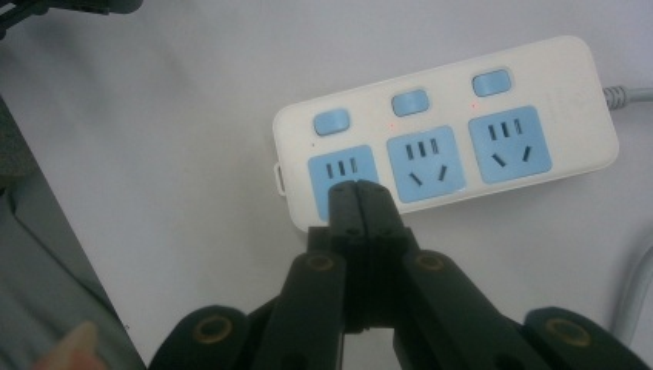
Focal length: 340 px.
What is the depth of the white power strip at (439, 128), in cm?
17.5
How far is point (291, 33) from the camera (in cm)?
21.3
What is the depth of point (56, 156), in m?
0.225
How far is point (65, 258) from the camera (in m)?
0.262
